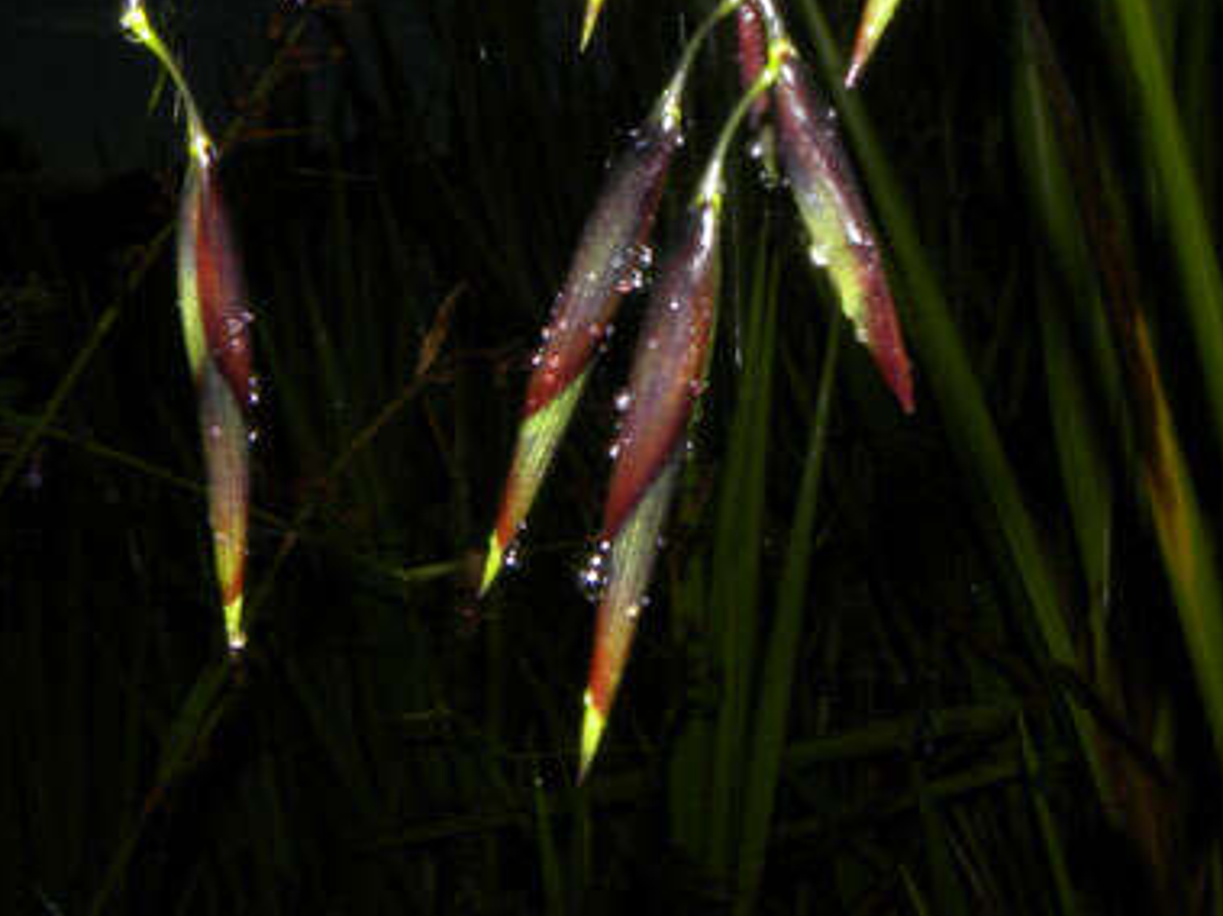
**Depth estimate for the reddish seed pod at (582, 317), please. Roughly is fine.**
153 mm

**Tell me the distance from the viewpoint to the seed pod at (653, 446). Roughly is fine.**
147 mm

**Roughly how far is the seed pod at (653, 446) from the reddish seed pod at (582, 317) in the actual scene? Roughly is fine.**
8 mm

